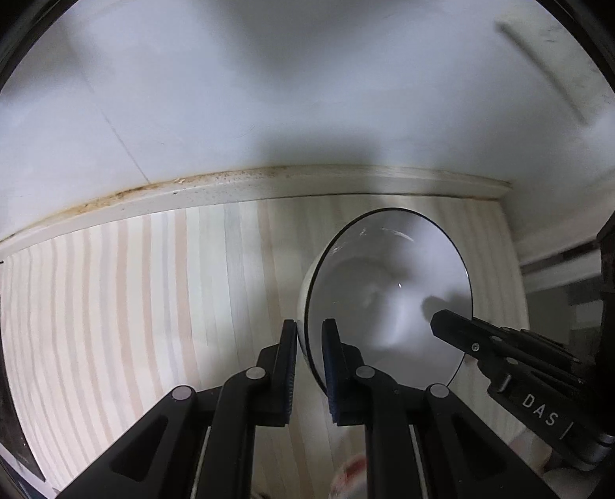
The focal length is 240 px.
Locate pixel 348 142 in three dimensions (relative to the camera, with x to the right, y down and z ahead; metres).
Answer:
(0.043, -0.112, 0.235)

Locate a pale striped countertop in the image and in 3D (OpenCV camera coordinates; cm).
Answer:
[148,310], at (-17.3, 6.4, 21.6)

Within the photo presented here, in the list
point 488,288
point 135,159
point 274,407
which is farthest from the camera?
point 488,288

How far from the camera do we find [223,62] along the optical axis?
12.0 centimetres

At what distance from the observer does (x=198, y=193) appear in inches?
9.60

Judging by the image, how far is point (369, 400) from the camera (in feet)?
0.202

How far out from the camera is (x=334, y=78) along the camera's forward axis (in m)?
0.151

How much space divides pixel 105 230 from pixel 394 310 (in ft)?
1.095

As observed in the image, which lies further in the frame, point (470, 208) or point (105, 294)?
point (470, 208)

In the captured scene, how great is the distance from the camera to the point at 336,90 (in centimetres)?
16.4

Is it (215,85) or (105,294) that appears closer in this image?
(215,85)

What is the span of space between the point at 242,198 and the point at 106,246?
187 millimetres

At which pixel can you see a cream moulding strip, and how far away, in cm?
[306,188], 27.8 cm

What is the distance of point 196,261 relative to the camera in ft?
0.791

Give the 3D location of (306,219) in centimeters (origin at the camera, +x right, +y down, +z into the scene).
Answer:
(-0.1, -3.5, 27.6)

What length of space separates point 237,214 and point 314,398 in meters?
0.219

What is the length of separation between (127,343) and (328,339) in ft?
0.795

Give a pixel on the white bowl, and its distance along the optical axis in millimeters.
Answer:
(384, 295), 154 millimeters

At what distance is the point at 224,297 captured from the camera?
0.236 m

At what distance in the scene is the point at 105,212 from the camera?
0.223 metres

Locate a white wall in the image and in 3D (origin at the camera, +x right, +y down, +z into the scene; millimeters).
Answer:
[266, 94], at (-31, -121, 159)
